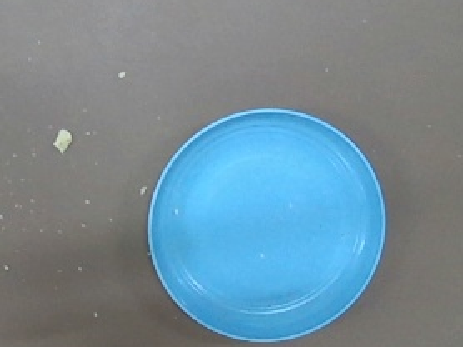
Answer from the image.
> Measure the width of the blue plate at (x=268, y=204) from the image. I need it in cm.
approximately 19.8 centimeters
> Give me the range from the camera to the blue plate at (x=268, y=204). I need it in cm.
approximately 55.3 centimeters
